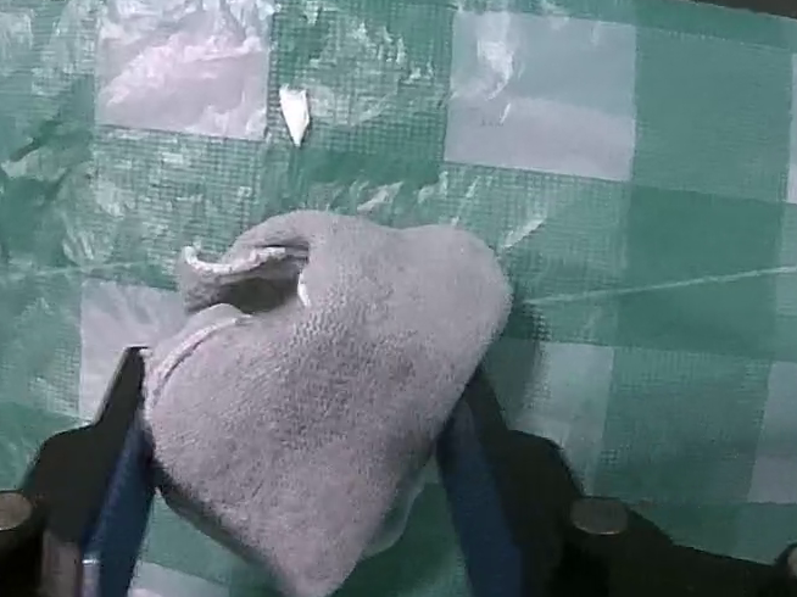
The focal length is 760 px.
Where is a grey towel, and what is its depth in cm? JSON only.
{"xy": [330, 345], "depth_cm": 9.5}
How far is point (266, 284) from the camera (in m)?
0.104
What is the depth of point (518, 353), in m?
0.132
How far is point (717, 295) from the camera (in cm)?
12.6
